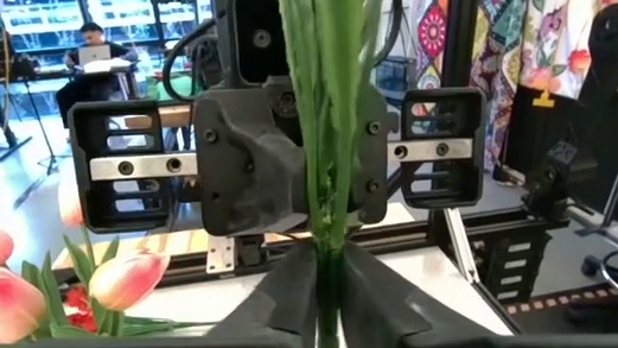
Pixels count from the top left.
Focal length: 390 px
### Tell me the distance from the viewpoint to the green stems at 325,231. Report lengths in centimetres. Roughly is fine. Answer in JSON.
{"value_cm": 10}

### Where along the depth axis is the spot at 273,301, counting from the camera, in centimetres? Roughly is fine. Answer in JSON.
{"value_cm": 7}

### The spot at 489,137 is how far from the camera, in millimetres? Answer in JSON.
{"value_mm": 2867}

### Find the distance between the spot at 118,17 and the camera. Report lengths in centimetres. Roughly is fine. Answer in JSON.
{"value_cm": 371}

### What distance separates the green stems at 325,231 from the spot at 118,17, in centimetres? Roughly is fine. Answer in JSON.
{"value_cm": 435}

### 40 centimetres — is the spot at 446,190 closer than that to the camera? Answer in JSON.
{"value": true}

